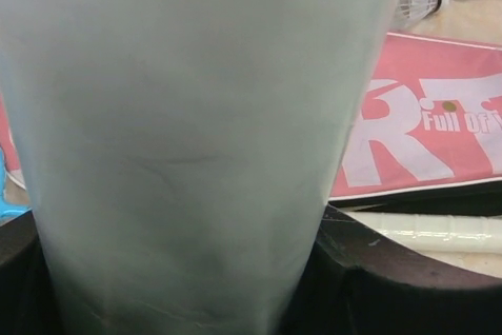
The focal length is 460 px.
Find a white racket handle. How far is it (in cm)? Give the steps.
Pixel: (426, 233)
Opposite edges: (448, 250), (449, 216)
Apparent span = sqrt((449 - 448)^2 + (250 - 216)^2) = 34 px
Real span ≈ 2.6 cm
Distance = focal length * real span / apparent span = 460 * 2.6 / 34 = 35.2 cm
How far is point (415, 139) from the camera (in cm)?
37.8
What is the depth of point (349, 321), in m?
0.070
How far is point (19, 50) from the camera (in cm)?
5.8
